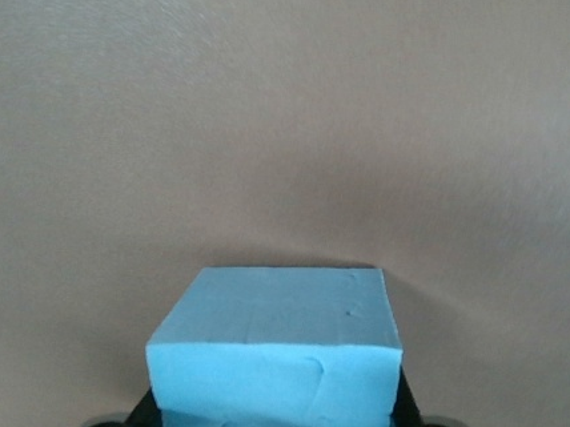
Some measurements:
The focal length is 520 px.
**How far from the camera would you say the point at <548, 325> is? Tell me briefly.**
Somewhere near 0.178 m.

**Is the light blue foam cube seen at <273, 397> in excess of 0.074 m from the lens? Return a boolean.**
True

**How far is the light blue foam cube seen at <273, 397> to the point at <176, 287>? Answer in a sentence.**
My estimate is 0.075 m.

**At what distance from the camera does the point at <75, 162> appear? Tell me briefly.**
Approximately 0.182 m.

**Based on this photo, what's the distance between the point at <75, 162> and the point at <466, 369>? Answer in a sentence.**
My estimate is 0.157 m.

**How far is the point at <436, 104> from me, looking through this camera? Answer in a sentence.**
It's about 0.167 m away.

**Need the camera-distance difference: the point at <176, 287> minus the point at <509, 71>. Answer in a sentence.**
The gap is 0.026 m.

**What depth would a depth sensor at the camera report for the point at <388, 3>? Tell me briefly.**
Close to 0.162 m.

